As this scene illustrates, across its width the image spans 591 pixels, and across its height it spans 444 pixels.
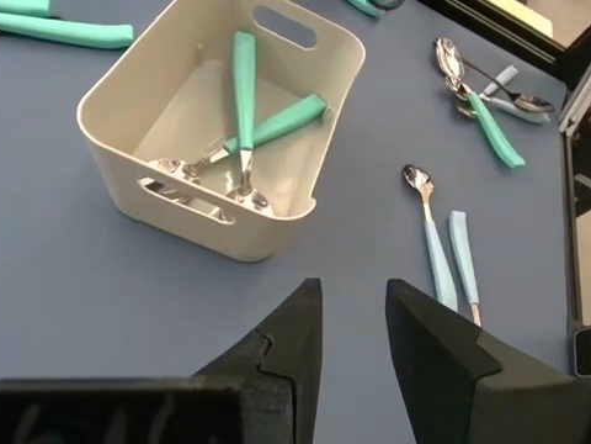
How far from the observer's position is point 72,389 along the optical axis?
0.036m

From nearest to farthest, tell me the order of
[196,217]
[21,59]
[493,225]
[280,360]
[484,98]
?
[280,360]
[196,217]
[21,59]
[493,225]
[484,98]

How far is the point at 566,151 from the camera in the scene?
480mm

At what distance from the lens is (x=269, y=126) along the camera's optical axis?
0.332 meters

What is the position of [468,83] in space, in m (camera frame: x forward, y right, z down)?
(0.479, 0.213, -0.170)

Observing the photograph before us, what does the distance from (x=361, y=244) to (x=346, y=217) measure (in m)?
0.026

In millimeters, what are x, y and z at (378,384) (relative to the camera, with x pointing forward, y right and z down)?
(271, 58, 112)

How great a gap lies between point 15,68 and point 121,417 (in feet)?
1.178

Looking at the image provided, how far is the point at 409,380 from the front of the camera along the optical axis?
0.085 metres

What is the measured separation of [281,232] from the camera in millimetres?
235

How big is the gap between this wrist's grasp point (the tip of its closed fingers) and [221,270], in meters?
0.184

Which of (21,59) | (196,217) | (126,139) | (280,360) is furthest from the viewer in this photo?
(21,59)

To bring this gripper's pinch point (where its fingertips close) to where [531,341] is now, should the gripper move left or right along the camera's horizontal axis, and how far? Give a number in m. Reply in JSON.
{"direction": "right", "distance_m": 0.184}

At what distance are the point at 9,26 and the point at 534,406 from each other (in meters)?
0.401

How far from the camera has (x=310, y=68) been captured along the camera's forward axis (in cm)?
35.0

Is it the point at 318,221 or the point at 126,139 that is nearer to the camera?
the point at 126,139

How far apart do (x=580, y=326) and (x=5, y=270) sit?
44.4 cm

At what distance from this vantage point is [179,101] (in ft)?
1.097

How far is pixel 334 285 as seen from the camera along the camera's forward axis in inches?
11.74

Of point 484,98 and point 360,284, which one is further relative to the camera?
point 484,98

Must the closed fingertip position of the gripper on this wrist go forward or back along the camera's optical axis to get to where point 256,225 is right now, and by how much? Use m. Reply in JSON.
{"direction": "forward", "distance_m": 0.119}

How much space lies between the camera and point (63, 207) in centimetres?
27.0

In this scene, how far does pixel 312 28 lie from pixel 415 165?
158 mm

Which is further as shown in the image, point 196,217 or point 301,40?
point 301,40

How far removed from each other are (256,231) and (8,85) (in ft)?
0.730

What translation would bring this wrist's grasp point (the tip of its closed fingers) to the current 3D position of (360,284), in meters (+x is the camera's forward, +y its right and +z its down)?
(0.196, 0.033, 0.028)

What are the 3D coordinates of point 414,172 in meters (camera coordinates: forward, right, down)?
(0.374, 0.113, -0.047)
